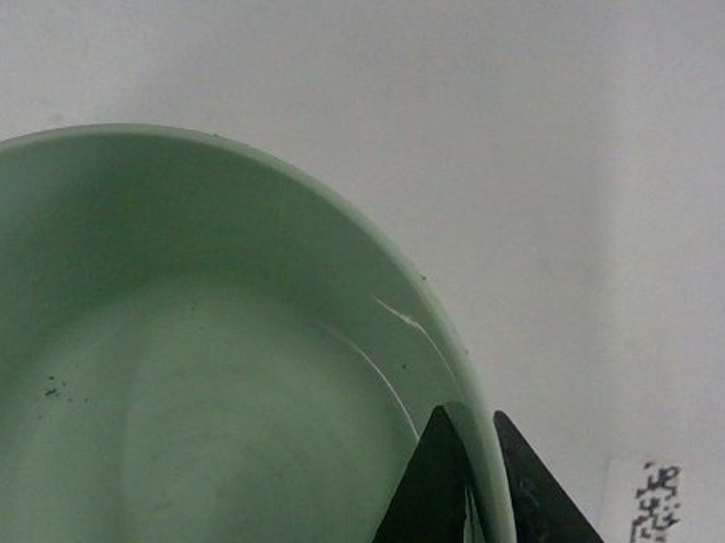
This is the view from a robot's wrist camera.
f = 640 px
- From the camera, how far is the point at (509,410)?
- 14.2 centimetres
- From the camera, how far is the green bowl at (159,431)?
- 12.6 centimetres
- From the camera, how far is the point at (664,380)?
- 14.8 centimetres
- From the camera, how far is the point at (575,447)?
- 14.1 centimetres
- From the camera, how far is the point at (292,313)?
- 12.5 centimetres
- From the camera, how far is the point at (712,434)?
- 14.3 centimetres
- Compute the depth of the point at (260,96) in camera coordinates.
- 17.8 centimetres
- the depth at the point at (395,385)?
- 12.2 centimetres
